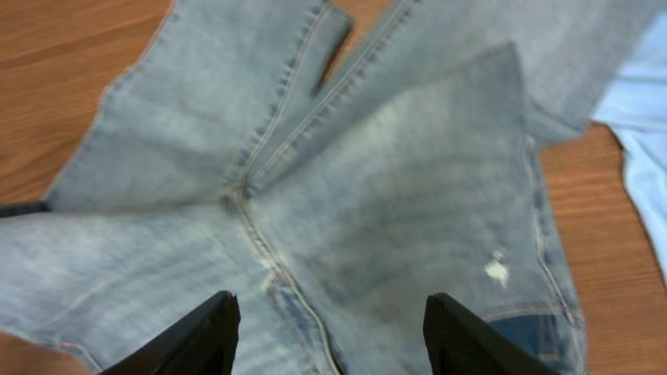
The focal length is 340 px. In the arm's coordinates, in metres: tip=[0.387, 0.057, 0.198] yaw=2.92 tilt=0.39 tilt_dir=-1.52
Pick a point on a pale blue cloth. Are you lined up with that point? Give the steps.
Pale blue cloth: pixel (633, 105)
Spot straight below the gripper: (356, 214)
Error right in the image ≈ 0.211 m
Error up in the image ≈ 0.087 m
Image right, in the arm's axes = (cos(yaw), sin(yaw)) = (cos(2.92), sin(2.92)) = (-0.976, 0.220)
Image up, in the arm's axes = (-sin(yaw), cos(yaw)) = (-0.220, -0.976)
Move = error right × image right + error up × image up = 0.211 × (-0.976, 0.220) + 0.087 × (-0.220, -0.976) = (-0.225, -0.038) m
Goal = tip + move = (0.387, 0.057) + (-0.225, -0.038) = (0.162, 0.019) m
Length of the move = √((-0.225)² + (-0.038)²) = 0.228 m
Lined up (within 0.02 m)? 0.228 ≥ 0.02, so no
